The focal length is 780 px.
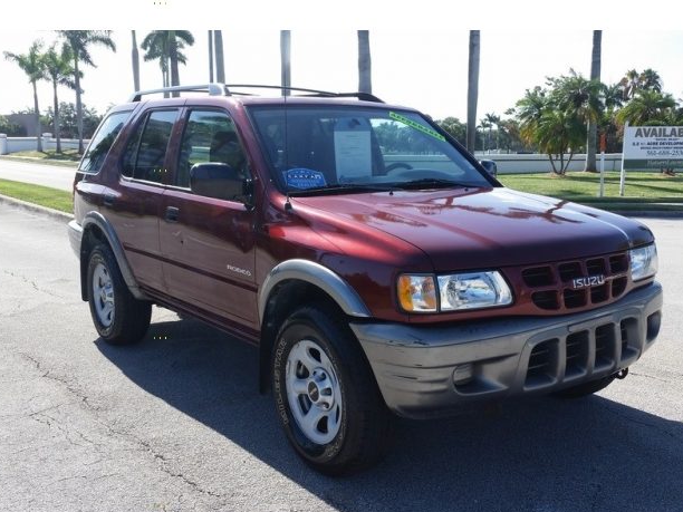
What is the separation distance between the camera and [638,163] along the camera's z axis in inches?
876

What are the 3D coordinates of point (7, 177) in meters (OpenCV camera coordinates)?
(-12.22, -2.85, 29.41)

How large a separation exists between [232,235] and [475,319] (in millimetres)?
1654

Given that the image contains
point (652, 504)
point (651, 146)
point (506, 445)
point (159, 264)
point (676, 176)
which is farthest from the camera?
point (676, 176)

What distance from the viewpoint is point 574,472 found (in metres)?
3.84

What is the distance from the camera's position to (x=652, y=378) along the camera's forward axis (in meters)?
5.25

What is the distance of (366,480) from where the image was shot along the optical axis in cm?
383

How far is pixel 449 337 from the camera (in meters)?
3.35

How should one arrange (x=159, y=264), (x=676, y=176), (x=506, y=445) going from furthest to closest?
(x=676, y=176) > (x=159, y=264) > (x=506, y=445)

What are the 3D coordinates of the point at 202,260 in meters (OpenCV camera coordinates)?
(-0.85, 0.03, 4.86)

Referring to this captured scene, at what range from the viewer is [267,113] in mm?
4738

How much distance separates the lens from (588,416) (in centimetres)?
458

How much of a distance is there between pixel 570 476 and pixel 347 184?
202 cm

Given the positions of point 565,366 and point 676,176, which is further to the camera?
point 676,176

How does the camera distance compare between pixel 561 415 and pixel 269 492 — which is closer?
pixel 269 492

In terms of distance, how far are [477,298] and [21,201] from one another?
52.9 ft

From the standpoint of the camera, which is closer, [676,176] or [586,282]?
[586,282]

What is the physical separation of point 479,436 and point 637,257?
1.31m

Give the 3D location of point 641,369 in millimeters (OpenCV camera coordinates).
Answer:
(2123, 806, 5448)

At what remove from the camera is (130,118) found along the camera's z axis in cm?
610

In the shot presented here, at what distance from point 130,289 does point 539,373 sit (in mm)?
3353

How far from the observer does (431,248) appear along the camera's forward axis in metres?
3.43

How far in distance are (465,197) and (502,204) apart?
24 centimetres
